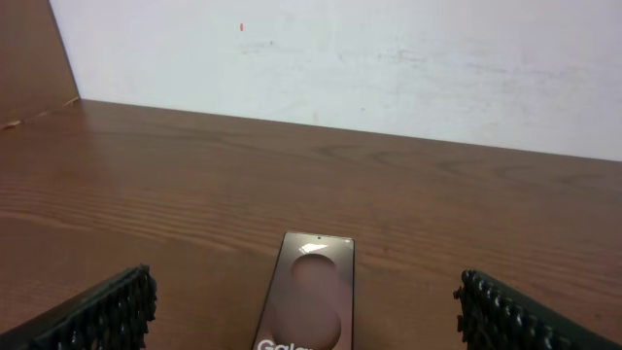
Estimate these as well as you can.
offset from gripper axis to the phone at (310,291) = Left: 2 millimetres; down: 147 millimetres.
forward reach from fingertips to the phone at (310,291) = 140 millimetres.
